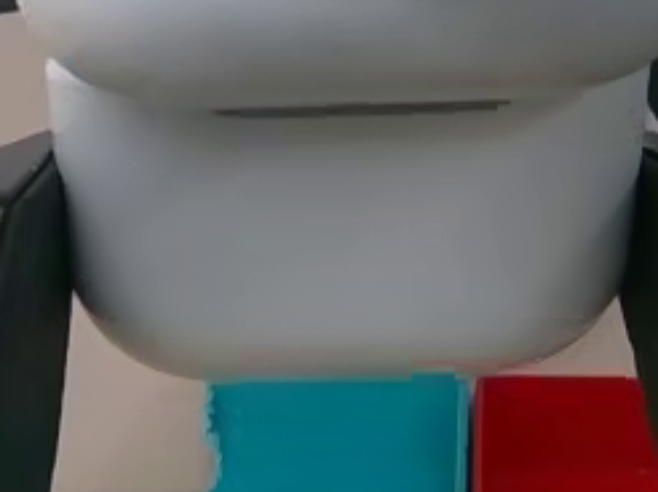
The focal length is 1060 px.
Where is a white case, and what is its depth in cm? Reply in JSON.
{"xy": [362, 135], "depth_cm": 8.4}
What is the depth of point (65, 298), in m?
0.09
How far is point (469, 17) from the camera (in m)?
0.07
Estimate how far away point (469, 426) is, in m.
0.26
